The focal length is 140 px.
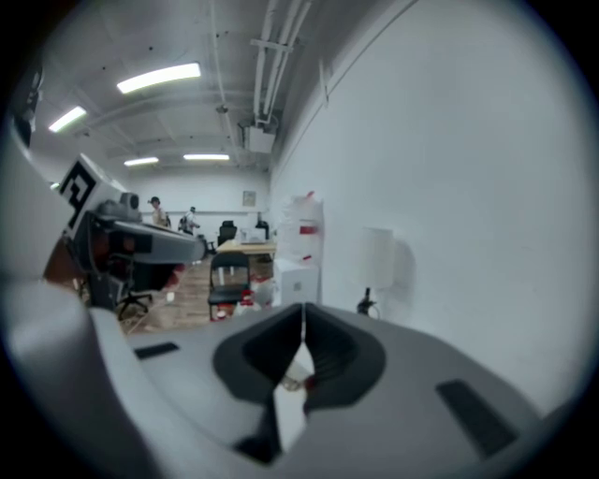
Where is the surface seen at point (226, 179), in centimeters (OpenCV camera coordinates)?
(-282.5, -197.5, 451.4)

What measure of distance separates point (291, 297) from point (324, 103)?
151.8cm

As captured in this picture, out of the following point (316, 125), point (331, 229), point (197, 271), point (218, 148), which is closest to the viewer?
point (331, 229)

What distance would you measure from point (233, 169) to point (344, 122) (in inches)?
200.20

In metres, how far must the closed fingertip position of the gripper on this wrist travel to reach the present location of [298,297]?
0.951

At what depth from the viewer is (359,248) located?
0.420 m

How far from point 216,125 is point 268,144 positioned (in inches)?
57.13

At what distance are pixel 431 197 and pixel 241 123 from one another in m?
3.122

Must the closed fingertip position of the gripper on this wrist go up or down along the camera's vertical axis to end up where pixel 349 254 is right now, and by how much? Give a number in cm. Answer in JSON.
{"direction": "down", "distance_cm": 5.5}

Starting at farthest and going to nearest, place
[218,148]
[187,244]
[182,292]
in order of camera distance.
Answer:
[218,148], [182,292], [187,244]

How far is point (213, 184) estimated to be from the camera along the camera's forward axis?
171.64 inches

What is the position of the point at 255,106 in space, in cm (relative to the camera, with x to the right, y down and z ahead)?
(-70.1, -181.6, 153.1)

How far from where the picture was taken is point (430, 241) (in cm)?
32.8

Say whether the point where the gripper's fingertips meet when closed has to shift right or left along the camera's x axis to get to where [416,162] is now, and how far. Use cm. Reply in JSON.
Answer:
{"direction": "right", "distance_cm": 36.9}

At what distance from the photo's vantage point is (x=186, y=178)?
3.908m

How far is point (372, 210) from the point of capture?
55.8cm

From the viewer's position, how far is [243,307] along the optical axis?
0.996m

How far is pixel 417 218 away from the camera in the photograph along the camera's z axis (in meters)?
0.369

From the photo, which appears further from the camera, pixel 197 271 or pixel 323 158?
pixel 197 271

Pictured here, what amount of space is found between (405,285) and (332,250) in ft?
1.626

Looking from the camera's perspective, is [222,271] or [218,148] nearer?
[222,271]

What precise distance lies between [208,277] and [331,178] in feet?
9.701

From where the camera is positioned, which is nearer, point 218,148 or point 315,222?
point 315,222

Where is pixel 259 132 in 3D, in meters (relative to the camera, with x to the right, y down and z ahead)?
(-0.867, -1.970, 2.320)

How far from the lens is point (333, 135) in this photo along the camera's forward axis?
82.7cm

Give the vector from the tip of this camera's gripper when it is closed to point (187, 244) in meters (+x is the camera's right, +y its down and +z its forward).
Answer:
(-0.113, -0.042, 0.014)

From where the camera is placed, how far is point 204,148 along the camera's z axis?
320.6 centimetres
